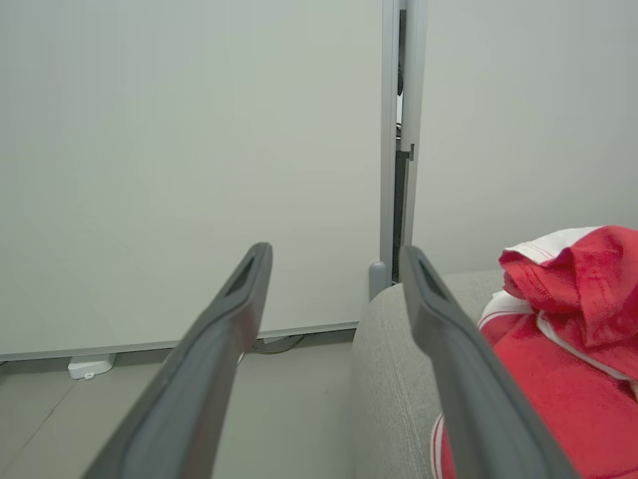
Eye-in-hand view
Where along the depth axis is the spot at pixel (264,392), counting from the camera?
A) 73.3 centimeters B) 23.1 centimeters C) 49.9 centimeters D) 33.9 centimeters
A

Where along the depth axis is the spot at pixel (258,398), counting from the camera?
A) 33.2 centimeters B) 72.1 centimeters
B

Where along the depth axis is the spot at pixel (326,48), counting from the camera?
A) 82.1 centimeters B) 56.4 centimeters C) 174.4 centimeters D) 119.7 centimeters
B

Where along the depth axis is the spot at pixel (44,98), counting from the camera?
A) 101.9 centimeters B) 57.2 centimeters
B

